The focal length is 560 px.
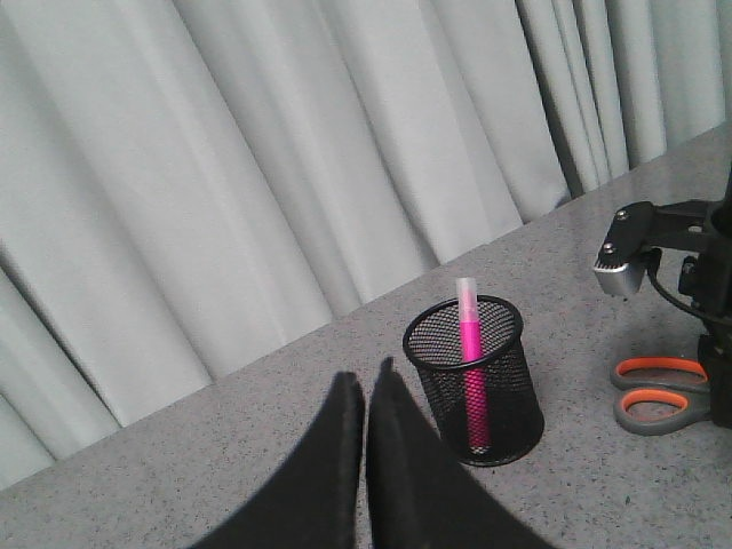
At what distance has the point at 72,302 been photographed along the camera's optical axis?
0.564 m

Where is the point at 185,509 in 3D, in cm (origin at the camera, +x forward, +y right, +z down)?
(48.2, -15.3, 21.8)

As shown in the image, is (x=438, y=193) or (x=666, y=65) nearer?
(x=438, y=193)

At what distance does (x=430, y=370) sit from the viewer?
384 millimetres

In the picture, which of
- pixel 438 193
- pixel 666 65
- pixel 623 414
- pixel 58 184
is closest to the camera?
pixel 623 414

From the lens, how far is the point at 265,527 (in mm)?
63

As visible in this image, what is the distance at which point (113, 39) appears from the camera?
1.784ft

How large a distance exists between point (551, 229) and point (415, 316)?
0.713 ft

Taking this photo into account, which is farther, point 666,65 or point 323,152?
point 666,65

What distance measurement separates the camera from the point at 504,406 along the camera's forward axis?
1.313ft

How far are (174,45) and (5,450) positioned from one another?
0.443m

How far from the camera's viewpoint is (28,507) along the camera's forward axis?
0.552m

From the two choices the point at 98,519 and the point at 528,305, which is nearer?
the point at 98,519

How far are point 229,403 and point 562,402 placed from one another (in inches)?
13.37

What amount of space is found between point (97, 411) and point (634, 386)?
528 millimetres

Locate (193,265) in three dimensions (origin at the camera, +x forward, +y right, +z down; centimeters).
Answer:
(64.1, -19.6, 1.6)

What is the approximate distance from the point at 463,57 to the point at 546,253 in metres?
0.260

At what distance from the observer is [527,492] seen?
388 mm

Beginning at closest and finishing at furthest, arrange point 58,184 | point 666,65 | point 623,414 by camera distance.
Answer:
point 623,414 < point 58,184 < point 666,65

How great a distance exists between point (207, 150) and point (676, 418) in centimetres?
46.3

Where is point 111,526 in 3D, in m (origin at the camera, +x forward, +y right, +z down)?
(0.493, -0.221, 0.238)

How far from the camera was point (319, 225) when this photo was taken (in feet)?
2.199

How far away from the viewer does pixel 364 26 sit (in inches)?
24.48
